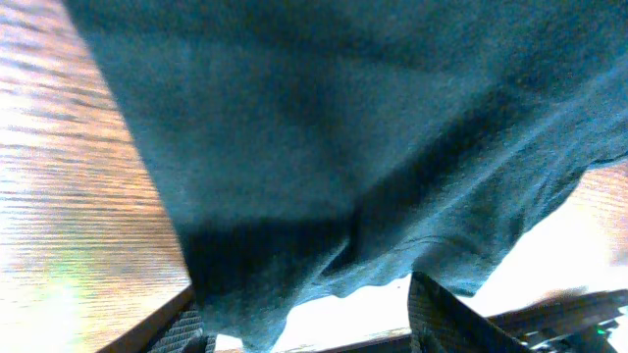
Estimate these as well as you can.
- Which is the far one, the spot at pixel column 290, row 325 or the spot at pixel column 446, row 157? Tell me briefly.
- the spot at pixel column 290, row 325
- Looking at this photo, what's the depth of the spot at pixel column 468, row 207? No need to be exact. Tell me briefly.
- 11 cm or so.
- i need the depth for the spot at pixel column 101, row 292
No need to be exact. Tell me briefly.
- Close to 8 cm.
